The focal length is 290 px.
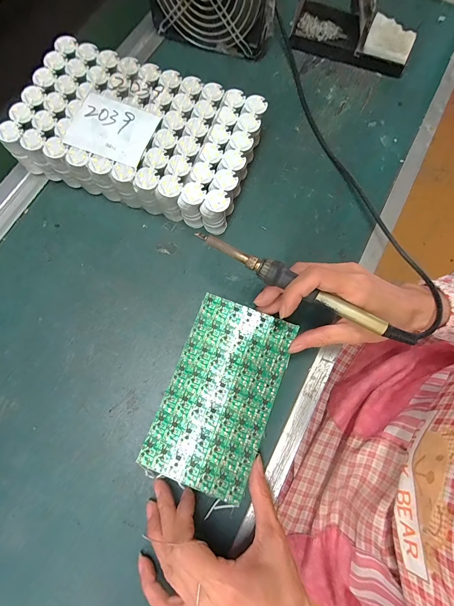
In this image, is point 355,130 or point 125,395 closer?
point 125,395

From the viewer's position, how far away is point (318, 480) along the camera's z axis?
36.9 centimetres

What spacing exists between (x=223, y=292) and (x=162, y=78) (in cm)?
24.6

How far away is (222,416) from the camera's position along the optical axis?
268mm

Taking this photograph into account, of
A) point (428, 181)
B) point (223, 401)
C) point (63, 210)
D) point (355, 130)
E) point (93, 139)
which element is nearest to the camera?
point (223, 401)

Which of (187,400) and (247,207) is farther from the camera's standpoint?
(247,207)

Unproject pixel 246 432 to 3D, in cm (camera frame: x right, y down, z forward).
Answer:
(1.7, 11.8, 26.6)

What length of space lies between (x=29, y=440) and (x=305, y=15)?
0.629 meters

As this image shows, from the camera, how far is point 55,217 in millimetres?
337

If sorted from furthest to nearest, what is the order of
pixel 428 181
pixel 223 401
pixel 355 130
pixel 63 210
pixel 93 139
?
pixel 428 181 > pixel 355 130 > pixel 63 210 > pixel 93 139 > pixel 223 401

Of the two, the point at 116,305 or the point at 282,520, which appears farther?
the point at 282,520

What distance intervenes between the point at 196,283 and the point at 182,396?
119 millimetres

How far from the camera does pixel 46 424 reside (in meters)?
0.280

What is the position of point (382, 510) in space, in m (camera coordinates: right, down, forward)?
(0.154, 0.205, 0.288)

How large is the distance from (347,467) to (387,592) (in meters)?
0.111

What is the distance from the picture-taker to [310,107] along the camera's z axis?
383 mm

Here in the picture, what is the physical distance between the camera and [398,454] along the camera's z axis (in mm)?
309

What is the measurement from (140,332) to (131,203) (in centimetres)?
14.9

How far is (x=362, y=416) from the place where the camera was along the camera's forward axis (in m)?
0.361

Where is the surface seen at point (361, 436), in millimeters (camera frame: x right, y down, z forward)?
(158, 156, 341)

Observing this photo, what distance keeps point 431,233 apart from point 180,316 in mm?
1244

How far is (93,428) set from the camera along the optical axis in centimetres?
28.0

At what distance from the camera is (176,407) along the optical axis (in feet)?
0.892
